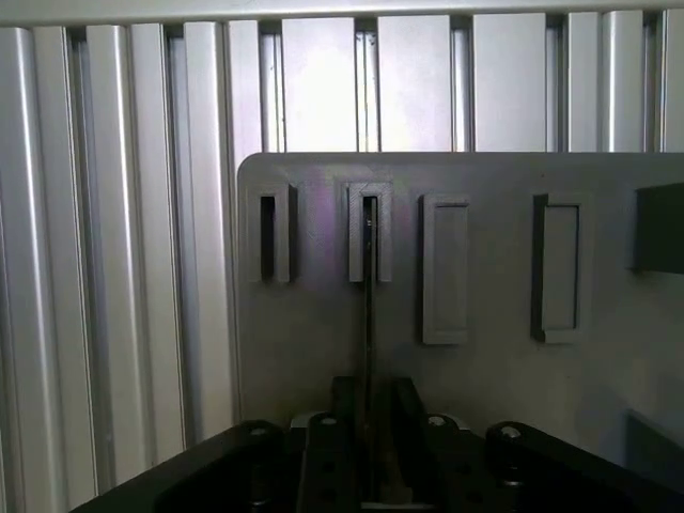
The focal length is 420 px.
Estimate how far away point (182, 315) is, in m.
0.18
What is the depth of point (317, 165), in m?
0.17
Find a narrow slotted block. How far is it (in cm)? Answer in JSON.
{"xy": [369, 229], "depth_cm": 15.2}
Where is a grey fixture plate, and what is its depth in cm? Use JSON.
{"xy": [322, 364], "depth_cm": 17.2}
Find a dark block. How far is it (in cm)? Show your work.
Position in the image: (657, 229)
Edge pixels: (657, 186), (657, 271)
Span in pixels = 271 - 186 = 85 px
Physical span ~ 3.2 cm
Distance = focal length * physical span / span in pixels = 420 * 3.2 / 85 = 15.8 cm
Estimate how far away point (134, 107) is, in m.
0.17
